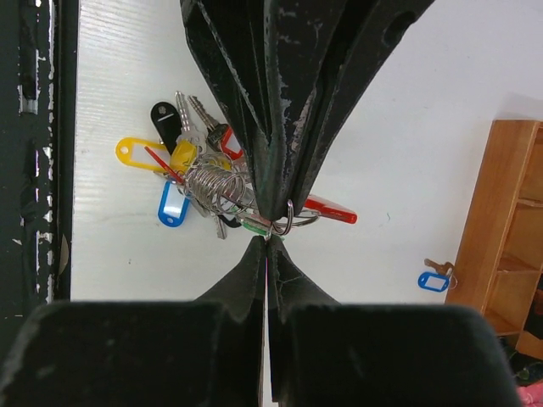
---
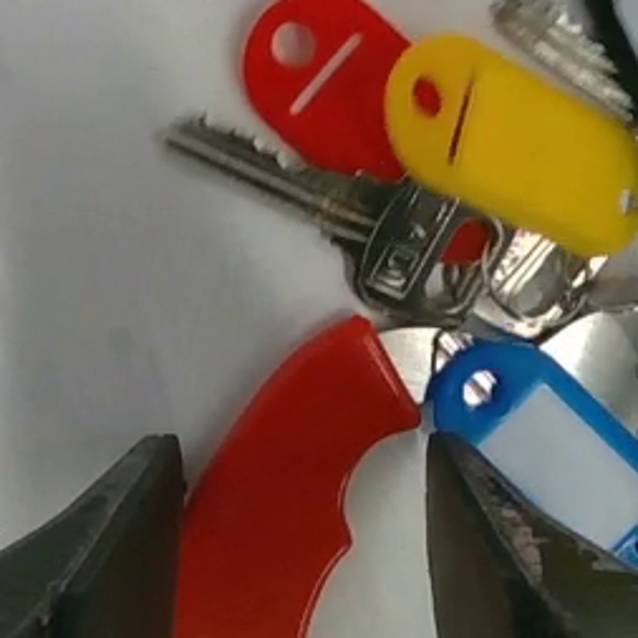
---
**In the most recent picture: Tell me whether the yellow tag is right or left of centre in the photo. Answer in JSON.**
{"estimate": "right"}

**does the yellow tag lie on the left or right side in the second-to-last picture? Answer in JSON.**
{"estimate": "left"}

